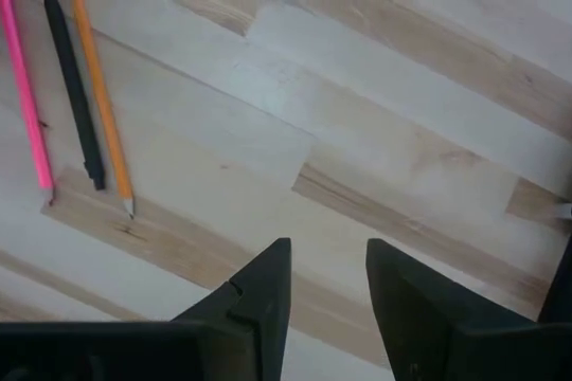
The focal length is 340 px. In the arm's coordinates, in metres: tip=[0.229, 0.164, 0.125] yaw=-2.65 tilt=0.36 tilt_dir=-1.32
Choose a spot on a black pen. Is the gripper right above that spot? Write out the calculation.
Black pen: pixel (81, 115)
Where the gripper would land: (293, 216)
Gap right in the image ≈ -0.152 m
Gap up in the image ≈ 0.072 m
Image right, in the arm's axes = (cos(yaw), sin(yaw)) = (cos(-2.65), sin(-2.65)) = (-0.882, -0.472)
Image up, in the arm's axes = (-sin(yaw), cos(yaw)) = (0.472, -0.882)
Move = gap right × image right + gap up × image up = -0.152 × (-0.882, -0.472) + 0.072 × (0.472, -0.882) = (0.168, 0.008) m
Goal = tip + move = (0.229, 0.164) + (0.168, 0.008) = (0.397, 0.172) m
Length of the move = √(0.168² + 0.008²) = 0.168 m
Lined up (within 0.02 m)? 0.168 ≥ 0.02, so no
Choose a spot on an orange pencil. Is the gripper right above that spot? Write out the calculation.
Orange pencil: pixel (119, 165)
Where the gripper would land: (293, 216)
Gap right in the image ≈ -0.126 m
Gap up in the image ≈ 0.037 m
Image right, in the arm's axes = (cos(yaw), sin(yaw)) = (cos(-2.65), sin(-2.65)) = (-0.882, -0.472)
Image up, in the arm's axes = (-sin(yaw), cos(yaw)) = (0.472, -0.882)
Move = gap right × image right + gap up × image up = -0.126 × (-0.882, -0.472) + 0.037 × (0.472, -0.882) = (0.129, 0.027) m
Goal = tip + move = (0.229, 0.164) + (0.129, 0.027) = (0.358, 0.191) m
Length of the move = √(0.129² + 0.027²) = 0.132 m
Lined up (within 0.02 m)? 0.132 ≥ 0.02, so no
